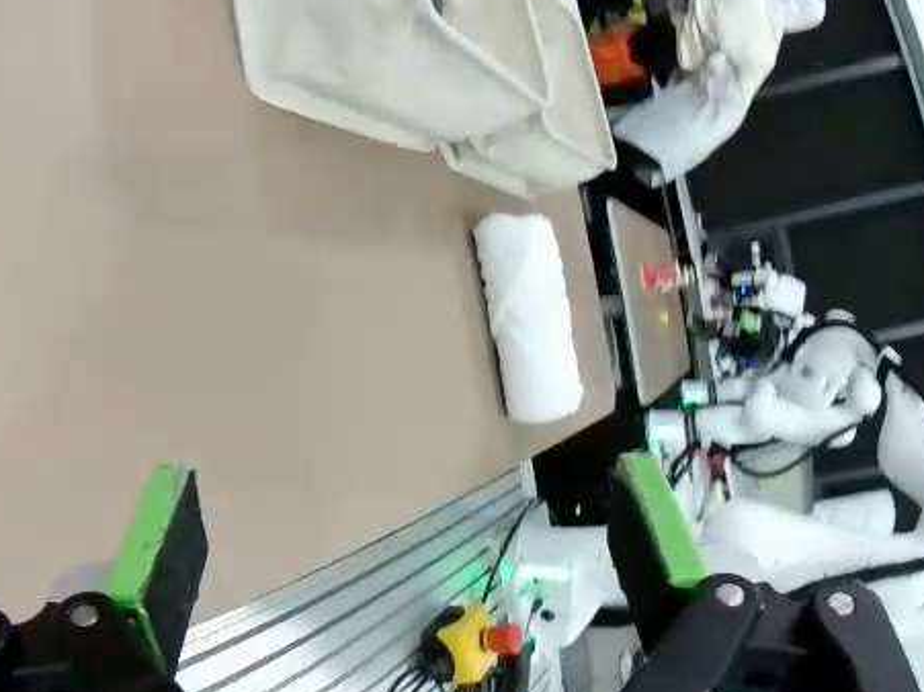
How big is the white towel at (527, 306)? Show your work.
Actual size: about 21.0 cm
Opposite edges: (511, 216), (548, 422)
Size in the image = sqrt((548 - 511)^2 + (422 - 216)^2) = 209 px
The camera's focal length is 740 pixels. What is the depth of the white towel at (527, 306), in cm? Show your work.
Depth = focal length * actual size / size in the image = 740 * 21.0 / 209 = 74.4 cm
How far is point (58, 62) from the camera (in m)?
0.341
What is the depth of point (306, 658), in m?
0.617
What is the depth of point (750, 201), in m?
4.188
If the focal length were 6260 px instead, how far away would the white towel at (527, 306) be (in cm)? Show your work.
Depth = focal length * actual size / size in the image = 6260 * 21.0 / 209 = 629.0 cm
